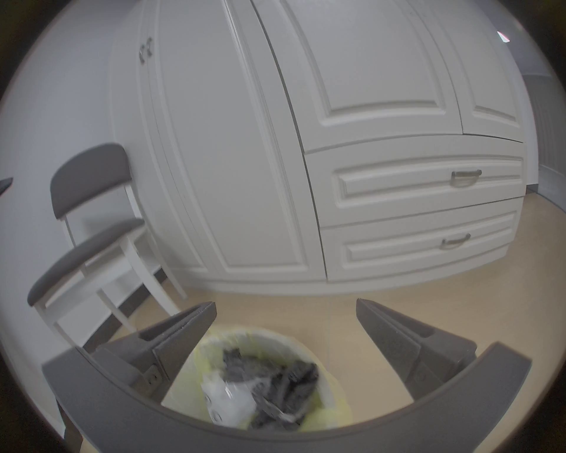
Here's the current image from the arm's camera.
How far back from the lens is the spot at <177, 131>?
33.5 centimetres
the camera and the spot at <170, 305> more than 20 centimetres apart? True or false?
true
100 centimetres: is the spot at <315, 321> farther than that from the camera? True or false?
false
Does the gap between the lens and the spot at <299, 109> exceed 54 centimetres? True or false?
false
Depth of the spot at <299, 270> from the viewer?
45.2 centimetres
